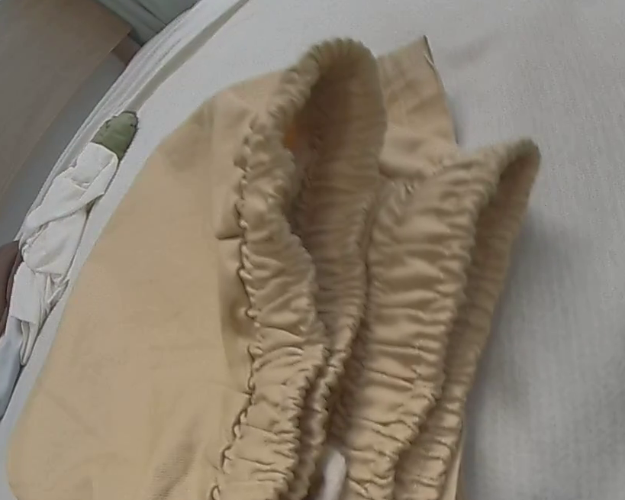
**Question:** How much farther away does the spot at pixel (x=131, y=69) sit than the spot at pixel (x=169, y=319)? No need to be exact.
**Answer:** 0.92m

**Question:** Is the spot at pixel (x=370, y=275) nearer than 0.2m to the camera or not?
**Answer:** Yes

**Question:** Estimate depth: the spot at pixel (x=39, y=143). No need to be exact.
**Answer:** 1.04m

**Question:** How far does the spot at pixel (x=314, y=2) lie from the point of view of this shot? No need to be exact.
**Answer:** 0.37m

